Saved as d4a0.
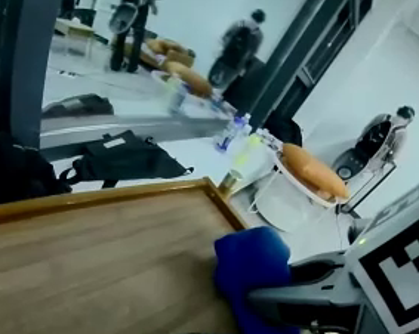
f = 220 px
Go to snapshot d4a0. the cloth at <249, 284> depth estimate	19.6 centimeters
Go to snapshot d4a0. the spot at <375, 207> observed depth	277.9 centimeters
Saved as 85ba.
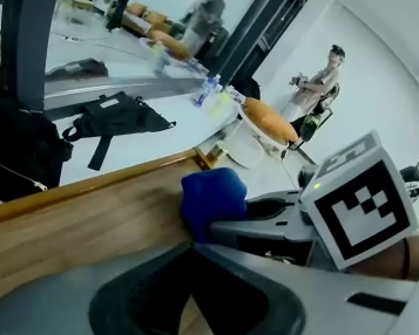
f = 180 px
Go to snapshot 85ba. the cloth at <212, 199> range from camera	20.0 centimeters
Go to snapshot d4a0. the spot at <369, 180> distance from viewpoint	273.0 centimeters
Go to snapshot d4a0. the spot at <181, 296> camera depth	18.5 centimeters
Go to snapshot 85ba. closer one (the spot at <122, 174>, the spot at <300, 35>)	the spot at <122, 174>
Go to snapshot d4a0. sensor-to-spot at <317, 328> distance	14.1 centimeters
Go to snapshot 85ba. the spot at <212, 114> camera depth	120.8 centimeters
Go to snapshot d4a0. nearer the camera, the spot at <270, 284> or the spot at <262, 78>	the spot at <270, 284>
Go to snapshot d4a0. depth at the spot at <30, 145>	48.2 centimeters
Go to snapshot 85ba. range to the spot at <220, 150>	28.3 centimeters
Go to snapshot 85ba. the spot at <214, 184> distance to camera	20.3 centimeters
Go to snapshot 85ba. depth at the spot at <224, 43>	150.3 centimeters
